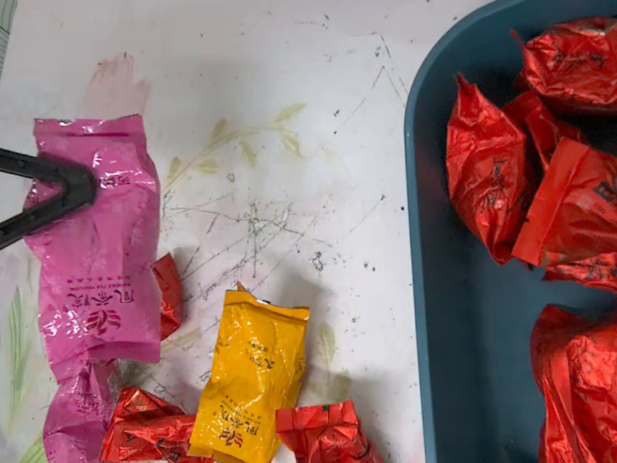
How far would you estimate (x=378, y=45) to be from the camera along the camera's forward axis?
33.9 centimetres

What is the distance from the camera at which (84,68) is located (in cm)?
56.4

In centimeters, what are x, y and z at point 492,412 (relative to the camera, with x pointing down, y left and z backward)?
(9.0, -9.9, -24.1)

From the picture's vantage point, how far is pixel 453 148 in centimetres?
24.6

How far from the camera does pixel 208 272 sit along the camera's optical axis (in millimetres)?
401

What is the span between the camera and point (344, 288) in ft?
1.058

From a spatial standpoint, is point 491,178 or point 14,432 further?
point 14,432

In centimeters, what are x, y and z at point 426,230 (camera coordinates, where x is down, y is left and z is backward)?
(0.0, -5.8, -22.7)

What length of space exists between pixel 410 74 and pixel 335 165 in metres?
0.077

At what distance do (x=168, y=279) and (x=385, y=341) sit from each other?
7.56 inches

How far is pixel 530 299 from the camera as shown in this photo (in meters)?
0.245

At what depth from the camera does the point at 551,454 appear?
0.658ft

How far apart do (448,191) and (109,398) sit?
30.4cm

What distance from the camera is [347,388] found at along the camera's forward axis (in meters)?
0.308

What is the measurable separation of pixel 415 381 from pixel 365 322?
49 mm

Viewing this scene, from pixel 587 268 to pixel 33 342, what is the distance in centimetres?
53.1

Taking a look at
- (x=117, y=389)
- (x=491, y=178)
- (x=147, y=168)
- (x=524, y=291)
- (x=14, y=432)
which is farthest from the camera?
(x=14, y=432)

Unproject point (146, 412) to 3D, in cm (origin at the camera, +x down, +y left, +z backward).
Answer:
(12.5, 11.6, -36.9)

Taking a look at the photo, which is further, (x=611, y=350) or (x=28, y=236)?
(x=28, y=236)

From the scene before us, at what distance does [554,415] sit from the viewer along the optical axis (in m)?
0.199

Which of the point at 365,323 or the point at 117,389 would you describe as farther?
the point at 117,389

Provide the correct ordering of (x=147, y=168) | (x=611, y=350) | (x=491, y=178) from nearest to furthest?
(x=611, y=350) < (x=491, y=178) < (x=147, y=168)

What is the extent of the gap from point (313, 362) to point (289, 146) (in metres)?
0.150
